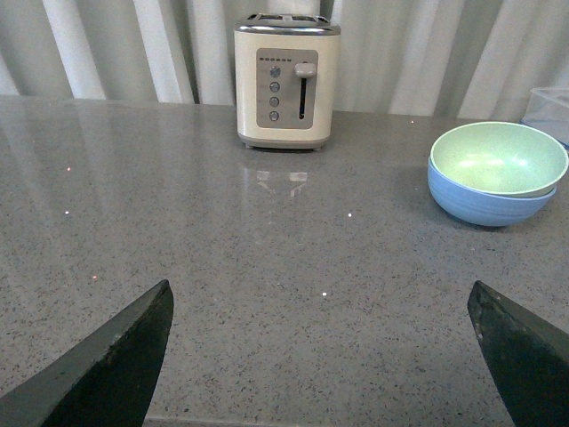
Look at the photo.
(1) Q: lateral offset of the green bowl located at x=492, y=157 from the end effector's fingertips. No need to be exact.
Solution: Best guess: 10 in right.
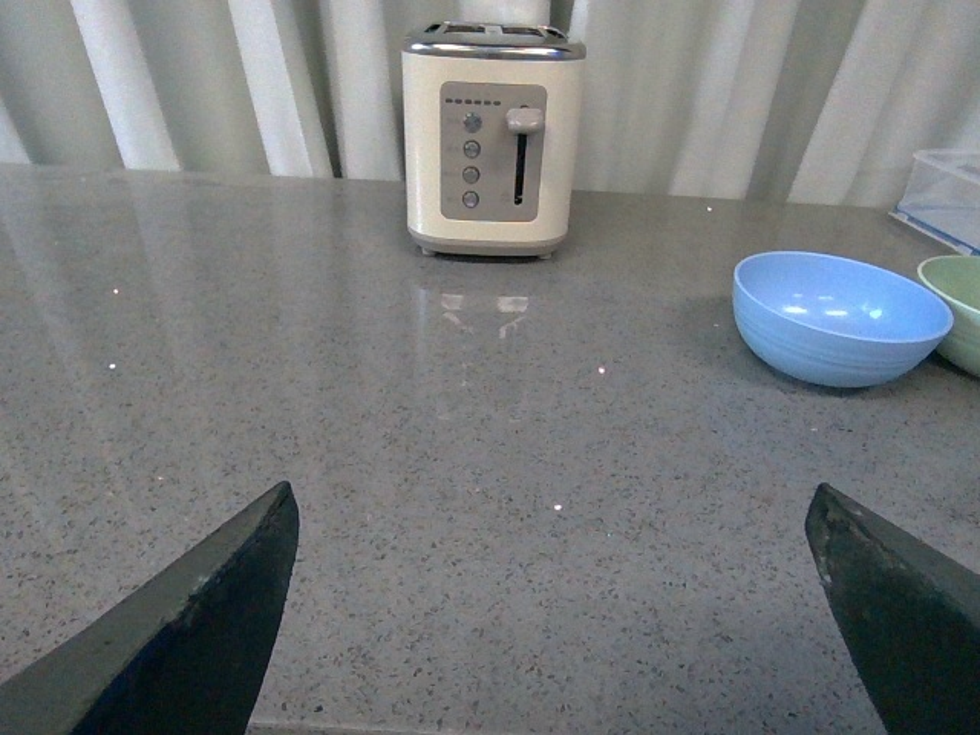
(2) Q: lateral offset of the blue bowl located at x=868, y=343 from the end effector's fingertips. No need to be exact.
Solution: Best guess: 8 in right.
